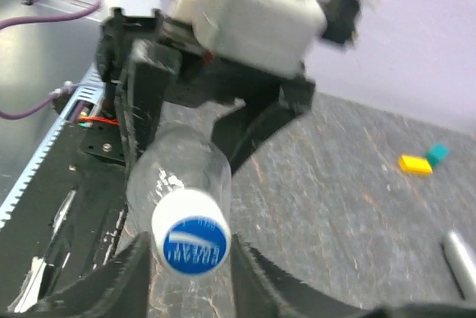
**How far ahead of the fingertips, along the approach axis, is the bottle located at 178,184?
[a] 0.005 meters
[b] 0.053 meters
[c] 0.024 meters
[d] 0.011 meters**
c

